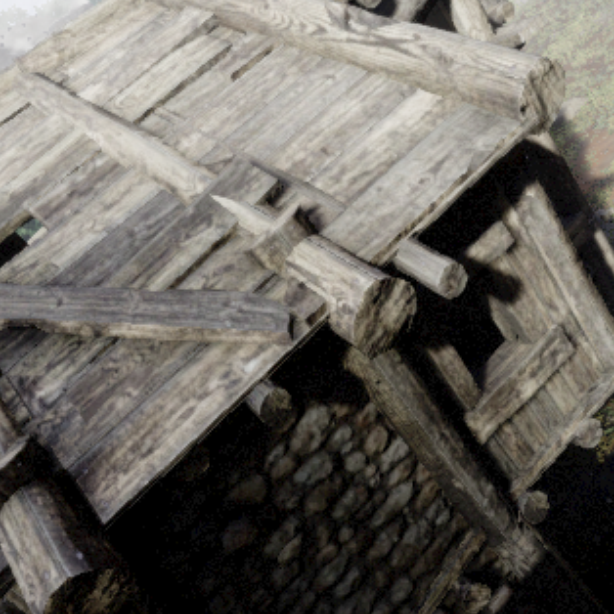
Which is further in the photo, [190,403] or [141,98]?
[141,98]

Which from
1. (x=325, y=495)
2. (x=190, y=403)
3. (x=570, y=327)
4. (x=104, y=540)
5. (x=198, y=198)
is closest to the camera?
(x=104, y=540)

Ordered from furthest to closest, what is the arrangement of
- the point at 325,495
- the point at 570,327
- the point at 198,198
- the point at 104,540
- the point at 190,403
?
1. the point at 570,327
2. the point at 198,198
3. the point at 325,495
4. the point at 190,403
5. the point at 104,540

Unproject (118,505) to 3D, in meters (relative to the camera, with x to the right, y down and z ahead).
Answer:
(-1.14, 1.24, 3.92)

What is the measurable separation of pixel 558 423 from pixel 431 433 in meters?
1.72

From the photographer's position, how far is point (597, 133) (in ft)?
61.8

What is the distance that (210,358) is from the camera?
4446 millimetres

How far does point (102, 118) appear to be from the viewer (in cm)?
701

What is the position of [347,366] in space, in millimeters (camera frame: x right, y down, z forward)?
(343, 495, 4994)

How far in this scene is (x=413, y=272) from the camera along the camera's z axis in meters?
4.38

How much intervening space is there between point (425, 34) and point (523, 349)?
9.62 ft

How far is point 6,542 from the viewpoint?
13.0 ft

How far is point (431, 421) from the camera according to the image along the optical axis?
514 cm

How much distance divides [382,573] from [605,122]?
59.0 feet

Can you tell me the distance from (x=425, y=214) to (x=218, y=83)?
3.39m

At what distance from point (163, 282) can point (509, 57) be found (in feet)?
10.4

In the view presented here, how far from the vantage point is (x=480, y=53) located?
5041 millimetres

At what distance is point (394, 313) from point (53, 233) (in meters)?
3.54

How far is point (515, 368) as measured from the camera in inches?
224

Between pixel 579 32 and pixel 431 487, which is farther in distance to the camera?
pixel 579 32

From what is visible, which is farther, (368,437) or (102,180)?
(102,180)

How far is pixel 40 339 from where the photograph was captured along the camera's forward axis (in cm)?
527

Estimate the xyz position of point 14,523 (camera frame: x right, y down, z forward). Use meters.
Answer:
(-1.76, 1.34, 3.94)
